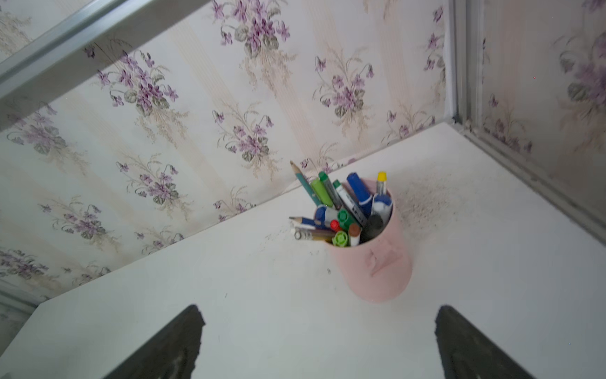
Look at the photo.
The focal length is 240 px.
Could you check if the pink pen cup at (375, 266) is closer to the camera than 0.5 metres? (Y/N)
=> Y
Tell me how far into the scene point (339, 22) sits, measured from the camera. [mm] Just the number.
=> 403
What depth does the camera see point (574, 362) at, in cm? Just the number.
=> 19.9
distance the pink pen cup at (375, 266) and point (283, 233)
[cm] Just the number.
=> 22.8
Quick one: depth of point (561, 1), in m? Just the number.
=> 0.257
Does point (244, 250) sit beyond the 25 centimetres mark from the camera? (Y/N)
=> Y
